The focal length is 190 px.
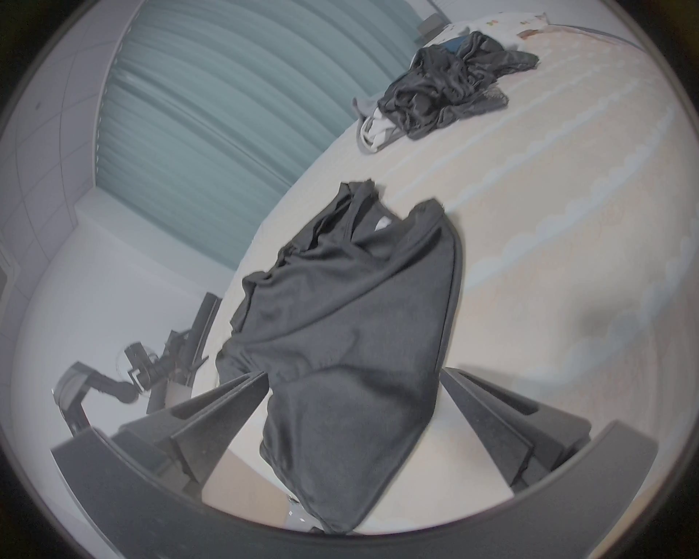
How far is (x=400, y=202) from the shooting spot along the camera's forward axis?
0.705ft

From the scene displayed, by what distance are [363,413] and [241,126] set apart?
1886 mm

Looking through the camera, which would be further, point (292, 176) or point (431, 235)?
point (292, 176)

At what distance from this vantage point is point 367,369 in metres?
0.13

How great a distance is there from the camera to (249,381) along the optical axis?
0.08m

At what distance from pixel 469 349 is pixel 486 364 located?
0.01 metres

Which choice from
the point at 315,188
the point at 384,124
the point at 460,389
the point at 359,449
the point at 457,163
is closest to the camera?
the point at 460,389

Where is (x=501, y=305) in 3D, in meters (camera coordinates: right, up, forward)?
(0.092, -0.015, 0.093)

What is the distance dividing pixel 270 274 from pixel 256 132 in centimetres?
150.3

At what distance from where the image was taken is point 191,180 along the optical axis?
1.43m

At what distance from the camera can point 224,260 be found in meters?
2.37

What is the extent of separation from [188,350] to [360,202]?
2.50m

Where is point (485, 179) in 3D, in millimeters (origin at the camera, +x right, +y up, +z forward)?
(127, 93, 138)

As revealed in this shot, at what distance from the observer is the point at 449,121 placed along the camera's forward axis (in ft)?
0.70

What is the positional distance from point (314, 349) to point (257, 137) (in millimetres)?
1761

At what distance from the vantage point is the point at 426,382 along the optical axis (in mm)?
102

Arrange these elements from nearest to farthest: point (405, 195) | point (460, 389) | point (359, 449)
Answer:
point (460, 389) → point (359, 449) → point (405, 195)

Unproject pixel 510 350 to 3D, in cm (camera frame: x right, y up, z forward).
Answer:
(8.8, -3.8, 7.9)

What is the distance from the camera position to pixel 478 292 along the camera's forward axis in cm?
10.8

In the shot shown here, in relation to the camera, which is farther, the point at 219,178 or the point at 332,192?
the point at 219,178

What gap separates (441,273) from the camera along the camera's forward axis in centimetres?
13.1

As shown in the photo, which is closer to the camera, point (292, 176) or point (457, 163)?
point (457, 163)

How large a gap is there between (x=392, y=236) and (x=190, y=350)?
99.55 inches
